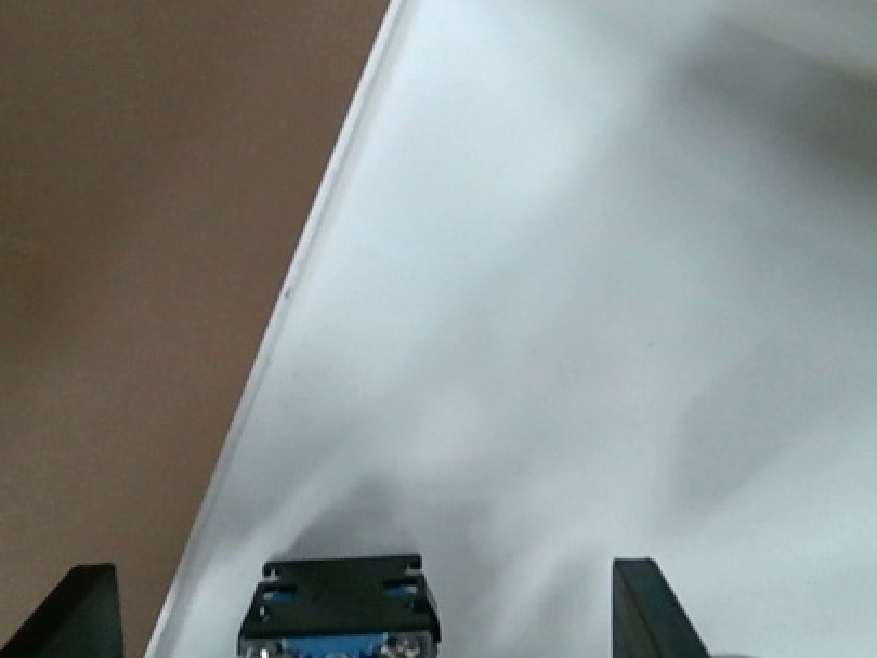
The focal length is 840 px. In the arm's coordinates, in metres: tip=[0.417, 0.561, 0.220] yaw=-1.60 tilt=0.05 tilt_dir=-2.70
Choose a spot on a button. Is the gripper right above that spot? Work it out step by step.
Button: pixel (341, 656)
Going straight down, the gripper lands at: (365, 573)
Offset right in the image ~ -0.005 m
Offset up in the image ~ -0.010 m
Image right, in the arm's axes = (cos(yaw), sin(yaw)) = (cos(-1.60), sin(-1.60)) = (-0.029, -1.000)
Image up, in the arm's axes = (-sin(yaw), cos(yaw)) = (1.000, -0.029)
Move = offset right * image right + offset up * image up = -0.005 * (-0.029, -1.000) + (-0.010) * (1.000, -0.029) = (-0.010, 0.005) m
Target = tip + move = (0.417, 0.561) + (-0.010, 0.005) = (0.407, 0.566) m
Length of the move = sqrt((-0.010)**2 + 0.005**2) = 0.011 m
Lined up (within 0.02 m)? 0.011 < 0.02, so yes
